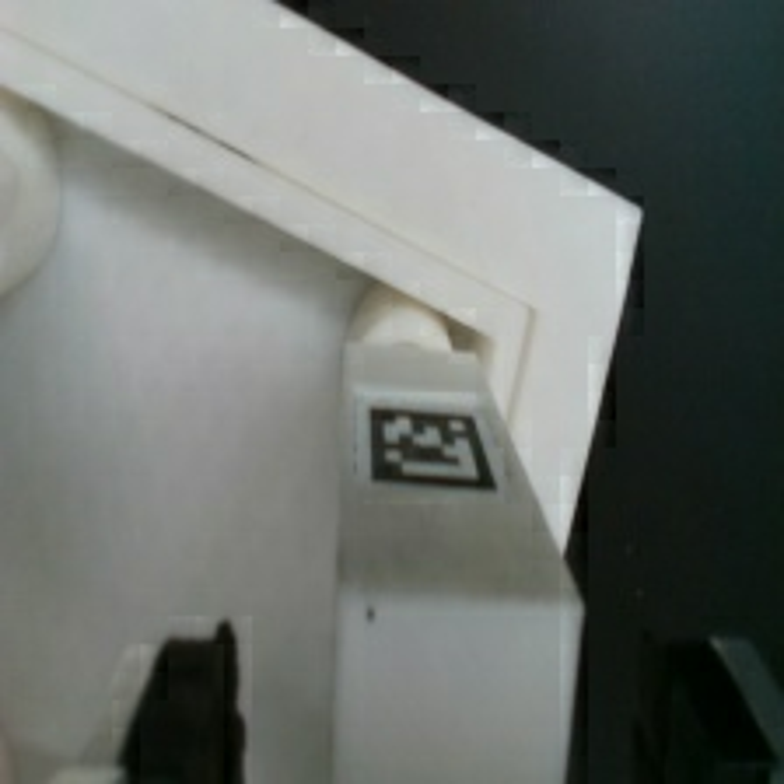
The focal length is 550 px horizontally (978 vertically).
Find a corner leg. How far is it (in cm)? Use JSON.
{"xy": [456, 579], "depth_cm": 6.8}
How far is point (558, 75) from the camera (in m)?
0.16
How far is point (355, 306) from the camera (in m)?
0.16
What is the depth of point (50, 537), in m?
0.17
